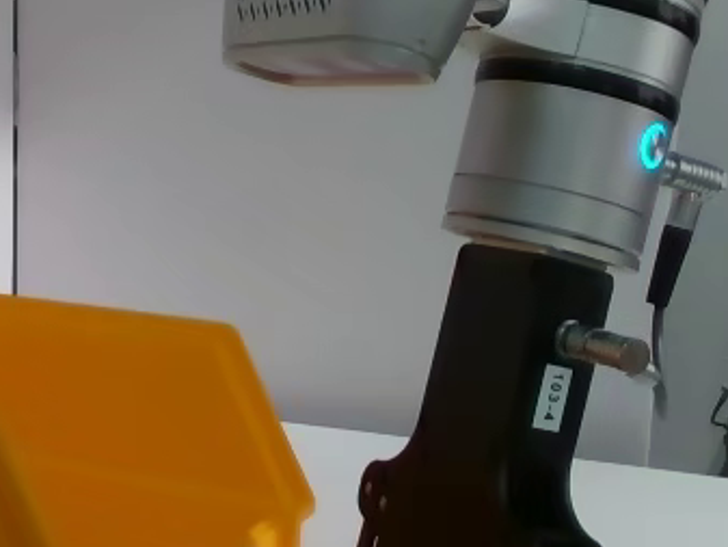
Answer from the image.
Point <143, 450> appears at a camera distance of 19 in.
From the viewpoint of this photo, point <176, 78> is 31 in away.
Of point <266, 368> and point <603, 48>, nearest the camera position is point <603, 48>.
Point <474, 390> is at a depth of 13 in.
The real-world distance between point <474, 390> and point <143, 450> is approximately 7 in.
